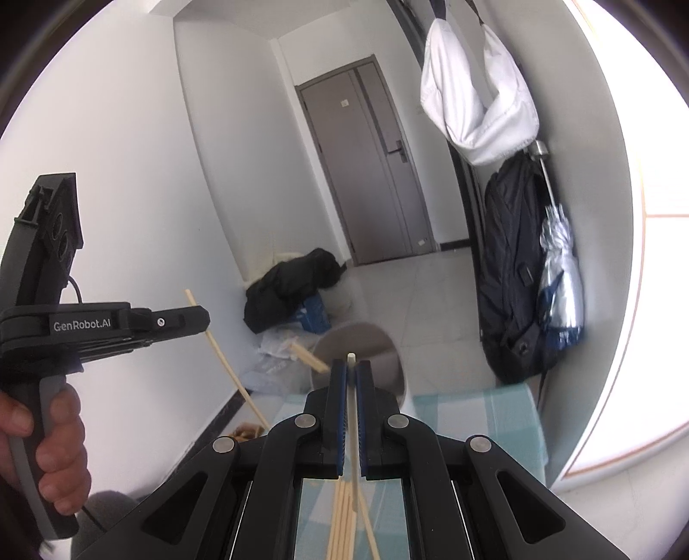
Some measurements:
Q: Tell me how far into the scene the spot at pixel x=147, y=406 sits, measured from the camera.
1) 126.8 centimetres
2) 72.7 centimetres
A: 2
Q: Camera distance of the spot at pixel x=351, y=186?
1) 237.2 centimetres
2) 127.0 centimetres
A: 1
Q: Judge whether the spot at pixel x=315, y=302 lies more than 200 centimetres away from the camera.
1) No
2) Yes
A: 1
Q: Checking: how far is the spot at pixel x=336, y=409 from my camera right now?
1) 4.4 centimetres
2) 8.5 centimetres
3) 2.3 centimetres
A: 2
